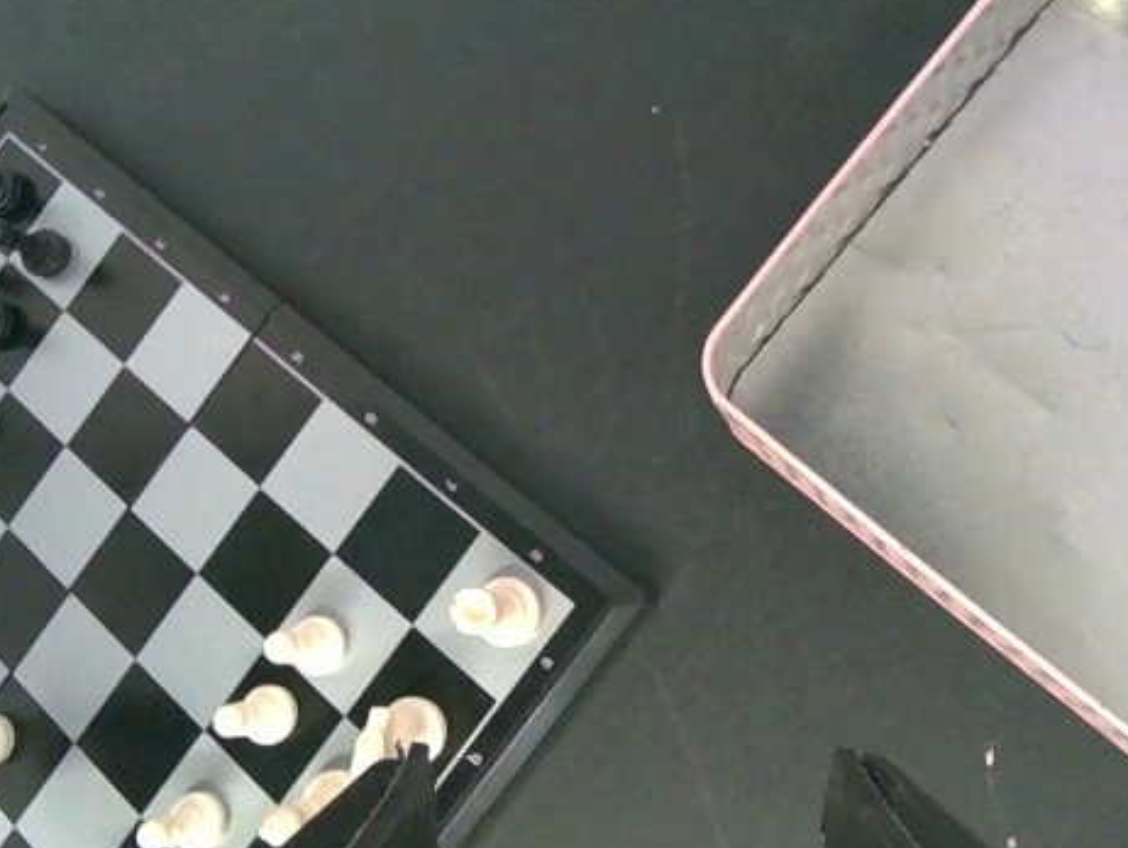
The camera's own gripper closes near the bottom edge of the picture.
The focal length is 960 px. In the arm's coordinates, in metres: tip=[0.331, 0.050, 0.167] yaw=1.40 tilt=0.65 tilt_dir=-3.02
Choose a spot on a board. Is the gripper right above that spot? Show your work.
Board: pixel (177, 477)
Spot straight below the gripper: (763, 701)
Gap right in the image ≈ -0.169 m
Gap up in the image ≈ 0.064 m
Image right, in the arm's axes = (cos(yaw), sin(yaw)) = (cos(1.40), sin(1.40)) = (0.170, 0.985)
Image up, in the arm's axes = (-sin(yaw), cos(yaw)) = (-0.985, 0.170)
Move = gap right × image right + gap up × image up = -0.169 × (0.170, 0.985) + 0.064 × (-0.985, 0.170) = (-0.092, -0.156) m
New position = tip + move = (0.331, 0.050) + (-0.092, -0.156) = (0.239, -0.106) m
Distance to move = √((-0.092)² + (-0.156)²) = 0.181 m
Lined up (within 0.02 m)? 0.181 ≥ 0.02, so no
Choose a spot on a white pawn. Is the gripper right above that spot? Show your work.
White pawn: pixel (262, 717)
Spot straight below the gripper: (763, 701)
Gap right in the image ≈ -0.133 m
Gap up in the image ≈ -0.004 m
Image right, in the arm's axes = (cos(yaw), sin(yaw)) = (cos(1.40), sin(1.40)) = (0.170, 0.985)
Image up, in the arm's axes = (-sin(yaw), cos(yaw)) = (-0.985, 0.170)
Move = gap right × image right + gap up × image up = -0.133 × (0.170, 0.985) + (-0.004) × (-0.985, 0.170) = (-0.019, -0.132) m
New position = tip + move = (0.331, 0.050) + (-0.019, -0.132) = (0.312, -0.082) m
Distance to move = √((-0.019)² + (-0.132)²) = 0.133 m
Lined up (within 0.02 m)? 0.133 ≥ 0.02, so no
